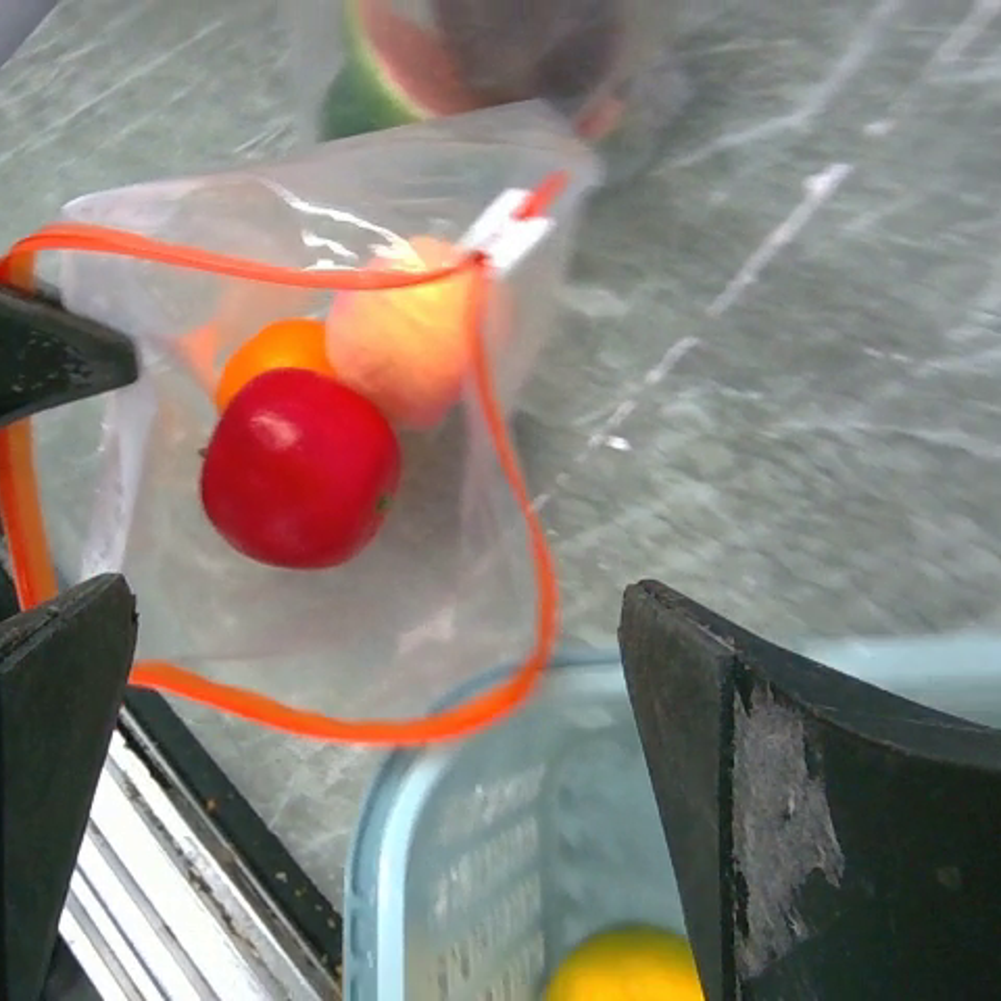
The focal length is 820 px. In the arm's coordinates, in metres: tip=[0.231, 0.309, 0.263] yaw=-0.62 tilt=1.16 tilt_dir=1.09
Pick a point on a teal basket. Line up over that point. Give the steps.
Teal basket: at (551, 856)
Going straight down, the gripper lands at: (557, 662)
Offset right in the picture ≈ -0.005 m
Offset up in the picture ≈ -0.084 m
Picture right, in the arm's axes = (cos(yaw), sin(yaw)) = (cos(-0.62), sin(-0.62)) = (0.814, -0.581)
Picture up, in the arm's axes = (-sin(yaw), cos(yaw)) = (0.581, 0.814)
Move = offset right * picture right + offset up * picture up = -0.005 * (0.814, -0.581) + (-0.084) * (0.581, 0.814) = (-0.053, -0.065) m
New position = tip + move = (0.231, 0.309) + (-0.053, -0.065) = (0.178, 0.244) m
Distance to move = sqrt((-0.053)^2 + (-0.065)^2) = 0.084 m
Lined up already (within 0.02 m)? 0.084 >= 0.02, so no
